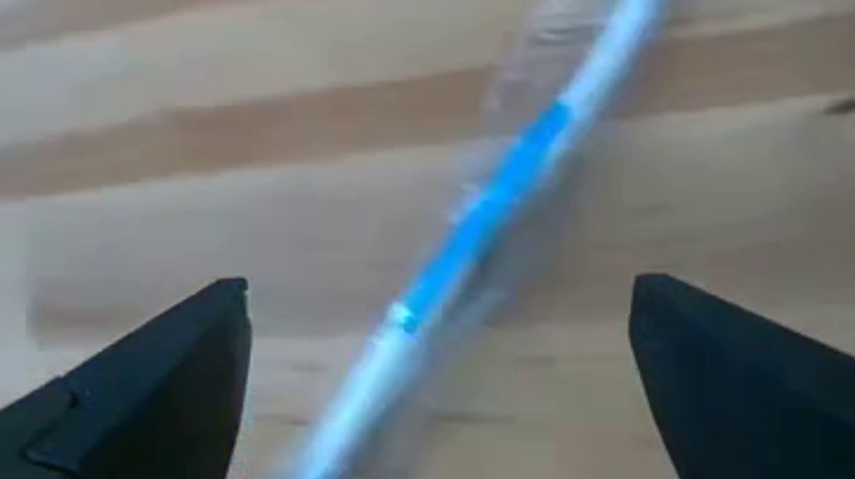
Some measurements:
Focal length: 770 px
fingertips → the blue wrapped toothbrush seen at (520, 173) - 7.0 cm
